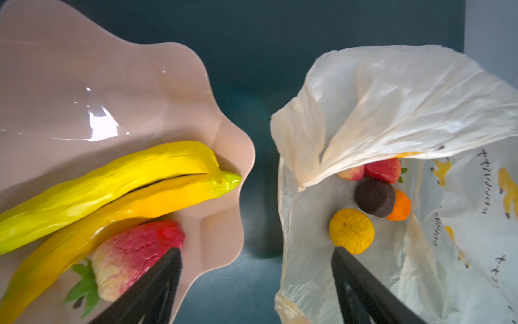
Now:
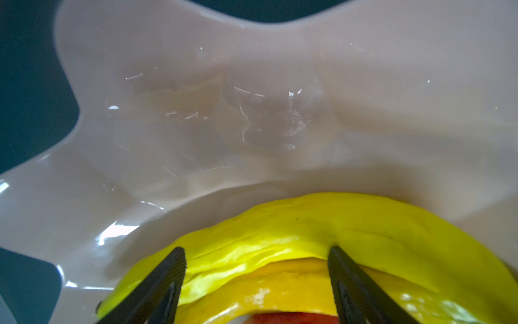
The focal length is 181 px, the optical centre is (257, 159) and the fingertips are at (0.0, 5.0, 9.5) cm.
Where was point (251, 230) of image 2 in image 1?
[114, 169]
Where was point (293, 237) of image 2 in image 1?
[144, 168]
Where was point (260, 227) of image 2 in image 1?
[121, 167]
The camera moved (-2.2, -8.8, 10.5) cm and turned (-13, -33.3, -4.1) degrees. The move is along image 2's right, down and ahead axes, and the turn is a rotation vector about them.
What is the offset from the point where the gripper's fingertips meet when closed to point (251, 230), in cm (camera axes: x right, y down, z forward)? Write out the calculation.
Same point in image 1: (114, 169)
Lens distortion: small
With the camera's turn undone = (114, 169) rotated by (13, 33.3, 4.1) degrees = (241, 124)
Disparity in y = 124 - 230 = -106 px
Pixels from centre = 124 - 159 = -35 px
Depth = (focal length × move down - pixels from centre × move ahead) / disparity = (181 × (-8.8) - (-35) × 10.5) / (-106) = (-1592.8 - (-367.5)) / (-106) = -1225.3 / (-106) = 11.6 cm
Right of the camera ≈ -0.4 cm
Down from the camera ≈ 4.2 cm
Offset = (right, down, depth) - fingertips = (-0.4, 4.2, 11.6) - (0.0, 5.0, 9.5) = (-0.4, -0.8, 2.1) cm
Between the fingers? no
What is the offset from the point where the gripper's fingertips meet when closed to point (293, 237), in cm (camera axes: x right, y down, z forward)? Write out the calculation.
Same point in image 1: (144, 168)
Lens distortion: small
With the camera's turn undone = (144, 168) rotated by (13, 33.3, 4.1) degrees = (262, 124)
Disparity in y = 124 - 237 = -113 px
Pixels from centre = 124 - 159 = -35 px
Depth = (focal length × move down - pixels from centre × move ahead) / disparity = (181 × (-8.8) - (-35) × 10.5) / (-113) = (-1592.8 - (-367.5)) / (-113) = -1225.3 / (-113) = 10.8 cm
Right of the camera ≈ 2.1 cm
Down from the camera ≈ 4.4 cm
Offset = (right, down, depth) - fingertips = (2.1, 4.4, 10.8) - (0.0, 5.0, 9.5) = (2.1, -0.6, 1.3) cm
Between the fingers? maybe
